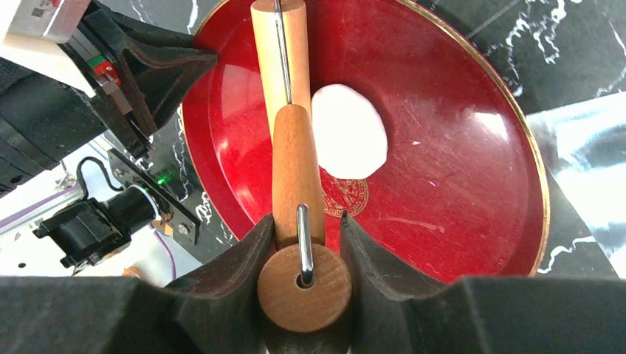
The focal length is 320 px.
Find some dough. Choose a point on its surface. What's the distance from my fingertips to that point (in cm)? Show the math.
Where the fingertips would meet: pixel (296, 218), depth: about 14.9 cm
Dough: pixel (348, 128), depth: about 21.2 cm
Ahead = object depth - fingertip depth = 21.2 - 14.9 = 6.3 cm
Right of the fingertips: about 3.1 cm
Down from the fingertips: about -5.2 cm
Straight-line distance = sqrt(ahead^2 + right^2 + down^2) = sqrt(6.3^2 + 3.1^2 + (-5.2)^2) = 8.7 cm
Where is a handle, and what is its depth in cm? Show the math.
Pixel: (296, 184)
Edge pixels: (273, 177), (319, 175)
Span in pixels = sqrt((319 - 273)^2 + (177 - 175)^2) = 46 px
Real span: about 2.2 cm
Distance = focal length * real span / span in pixels = 320 * 2.2 / 46 = 15.3 cm
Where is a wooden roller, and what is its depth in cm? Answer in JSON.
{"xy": [296, 62], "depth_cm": 18.5}
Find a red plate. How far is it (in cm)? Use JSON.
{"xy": [449, 206], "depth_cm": 21.9}
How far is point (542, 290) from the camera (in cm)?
3.3
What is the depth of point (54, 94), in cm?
16.2
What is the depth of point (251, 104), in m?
0.274
